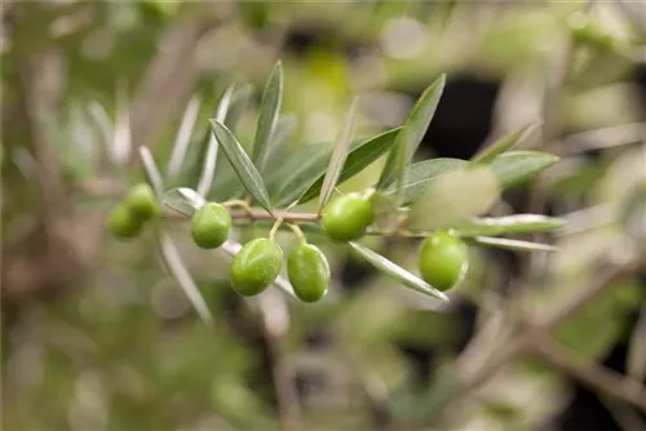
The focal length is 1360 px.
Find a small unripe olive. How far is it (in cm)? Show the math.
Pixel: (308, 272)
Edges: (304, 243), (313, 301)
Size in the image = √((313 − 304)² + (301 − 243)²) = 59 px
Real size ≈ 1.8 cm
Distance from the camera = focal length × real size ÷ size in the image = 1360 × 1.8 ÷ 59 = 41.5 cm
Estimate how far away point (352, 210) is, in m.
0.401
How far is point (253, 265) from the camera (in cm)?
40.4
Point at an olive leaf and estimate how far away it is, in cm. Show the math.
Pixel: (411, 136)
Edges: (381, 189), (442, 75)
Size in the image = √((442 − 381)² + (189 − 75)²) = 129 px
Real size ≈ 4.0 cm
Distance from the camera = focal length × real size ÷ size in the image = 1360 × 4.0 ÷ 129 = 42.2 cm
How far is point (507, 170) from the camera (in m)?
0.426
